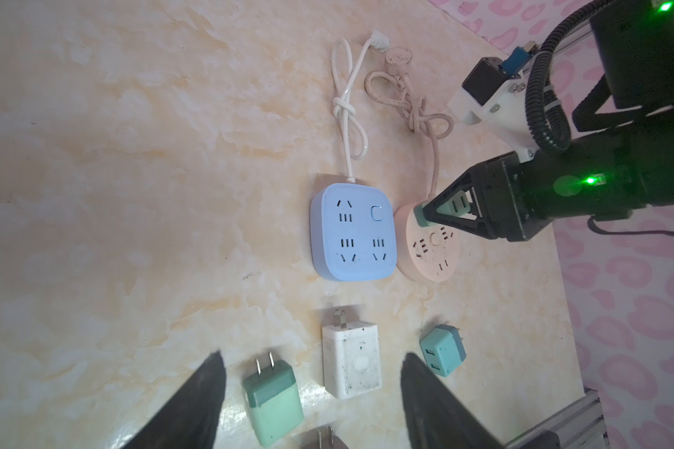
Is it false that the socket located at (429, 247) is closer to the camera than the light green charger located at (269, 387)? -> yes
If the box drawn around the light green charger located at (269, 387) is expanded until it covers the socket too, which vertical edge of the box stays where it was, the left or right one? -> left
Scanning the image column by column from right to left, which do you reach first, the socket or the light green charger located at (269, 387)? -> the socket
